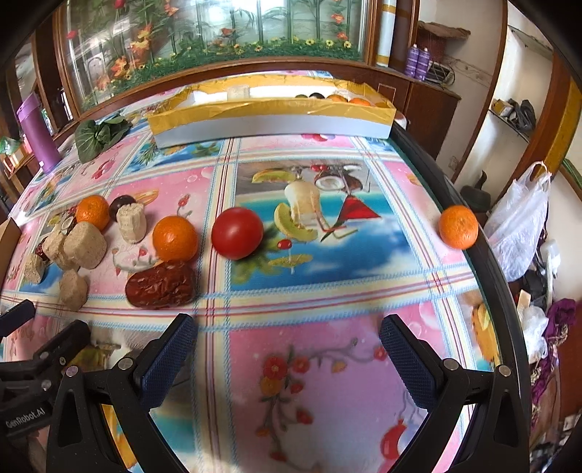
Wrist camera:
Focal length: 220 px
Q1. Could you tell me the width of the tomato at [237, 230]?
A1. 1.1 inches

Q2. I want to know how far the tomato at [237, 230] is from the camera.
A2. 4.7 inches

